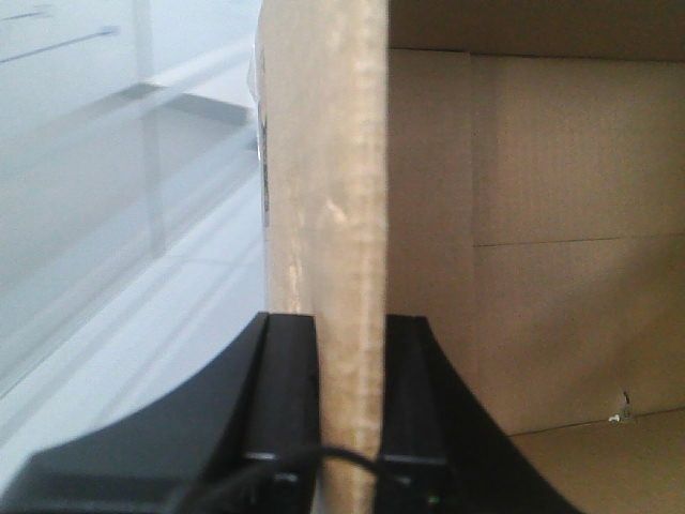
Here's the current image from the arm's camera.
Looking through the camera, the surface at (x=493, y=413) is about 366 mm away.
The estimated depth of the surface at (x=273, y=449) from the camera is 74 mm.
The depth of the surface at (x=492, y=74) is 356 mm.
